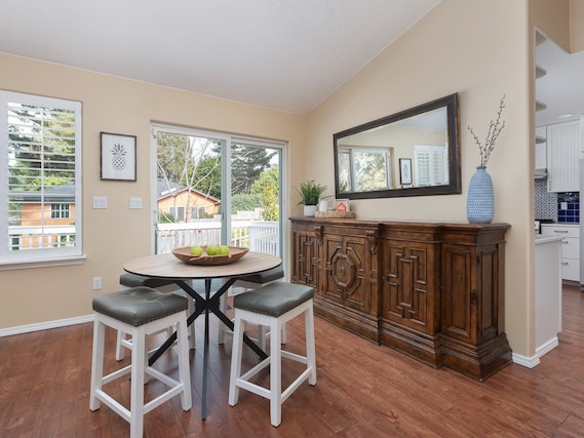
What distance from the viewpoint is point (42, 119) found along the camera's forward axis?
107 inches

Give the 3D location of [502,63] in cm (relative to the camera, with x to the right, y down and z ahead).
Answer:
(153, -114, 232)

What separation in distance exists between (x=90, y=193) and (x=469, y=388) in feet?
11.3

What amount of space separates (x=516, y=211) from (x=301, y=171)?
2608 millimetres

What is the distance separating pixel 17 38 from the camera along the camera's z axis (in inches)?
95.9

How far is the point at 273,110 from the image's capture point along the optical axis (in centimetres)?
406

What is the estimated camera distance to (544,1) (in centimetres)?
239

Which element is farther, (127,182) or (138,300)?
(127,182)

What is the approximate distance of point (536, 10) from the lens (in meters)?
2.29

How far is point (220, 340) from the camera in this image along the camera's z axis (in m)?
2.57

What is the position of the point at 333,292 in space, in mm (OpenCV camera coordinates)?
(411, 748, 3159)

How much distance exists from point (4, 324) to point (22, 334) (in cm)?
17

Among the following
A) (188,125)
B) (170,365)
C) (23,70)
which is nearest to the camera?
(170,365)

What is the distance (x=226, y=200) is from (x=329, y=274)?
1566mm

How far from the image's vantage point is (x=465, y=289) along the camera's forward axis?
2.22 metres

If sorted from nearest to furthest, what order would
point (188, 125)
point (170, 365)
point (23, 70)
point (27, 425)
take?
point (27, 425) → point (170, 365) → point (23, 70) → point (188, 125)

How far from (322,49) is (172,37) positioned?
55.6 inches

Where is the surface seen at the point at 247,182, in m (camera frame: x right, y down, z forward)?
(-0.58, -0.48, 4.01)

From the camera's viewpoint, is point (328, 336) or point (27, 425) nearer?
point (27, 425)

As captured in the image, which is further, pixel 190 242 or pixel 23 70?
pixel 190 242

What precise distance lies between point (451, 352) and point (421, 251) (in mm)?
728

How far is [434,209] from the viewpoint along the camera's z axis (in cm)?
280

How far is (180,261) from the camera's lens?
81.8 inches
